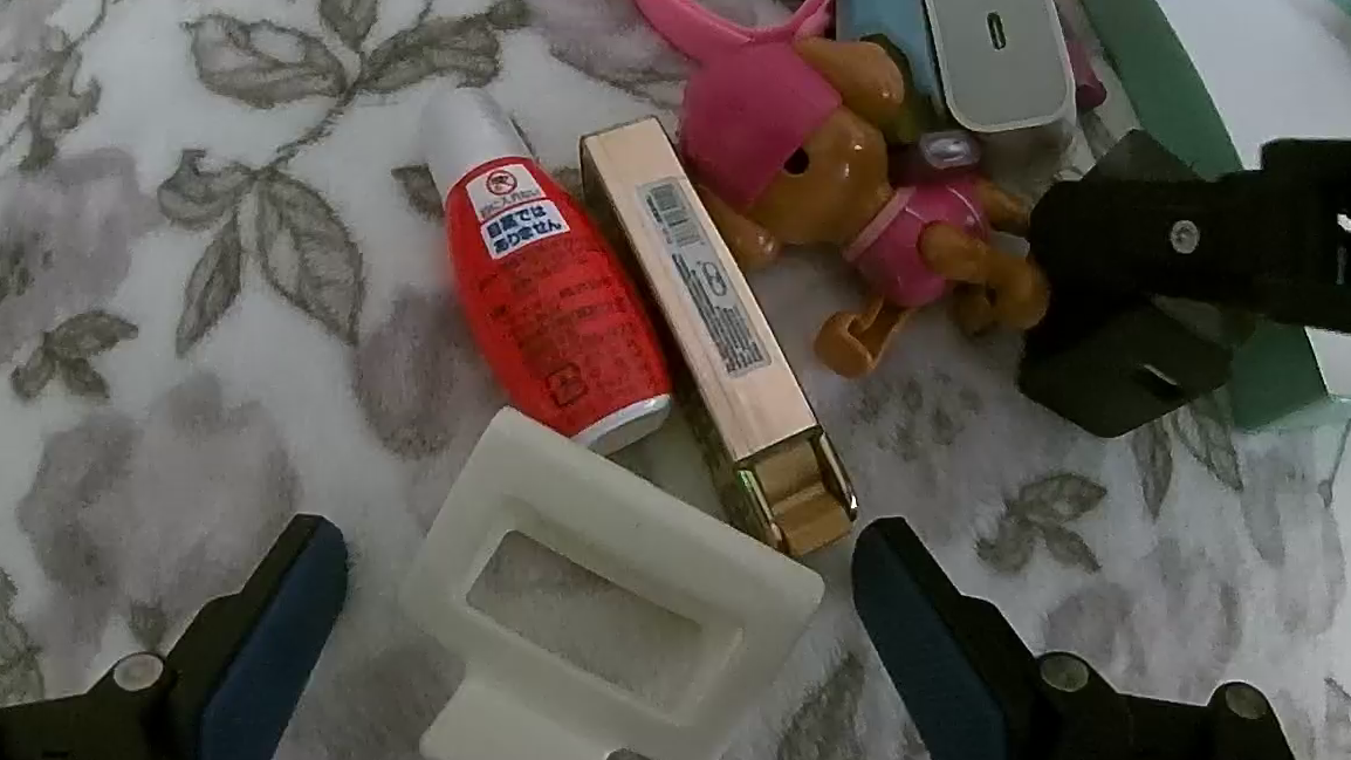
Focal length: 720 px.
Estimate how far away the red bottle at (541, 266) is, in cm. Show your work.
True size ≈ 2.7 cm
Endpoints: (460, 307), (602, 236)
Size in pixels = sqrt((602 - 460)^2 + (307 - 236)^2) = 159 px
Depth = focal length * true size / size in pixels = 720 * 2.7 / 159 = 12.2 cm
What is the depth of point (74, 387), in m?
0.121
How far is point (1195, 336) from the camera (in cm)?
9.2
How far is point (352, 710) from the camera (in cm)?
10.3
